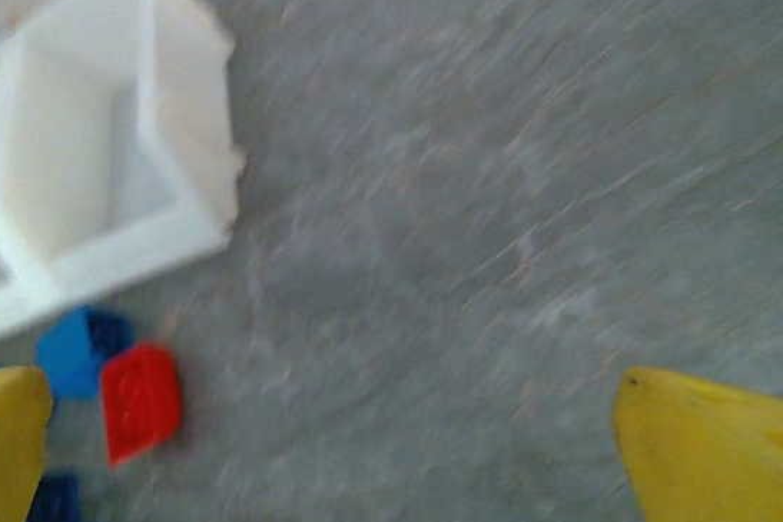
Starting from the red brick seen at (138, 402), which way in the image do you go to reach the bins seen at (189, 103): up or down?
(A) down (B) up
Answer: B
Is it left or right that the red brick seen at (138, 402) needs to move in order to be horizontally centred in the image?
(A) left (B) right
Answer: B
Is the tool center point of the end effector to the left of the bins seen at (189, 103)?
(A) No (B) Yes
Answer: A
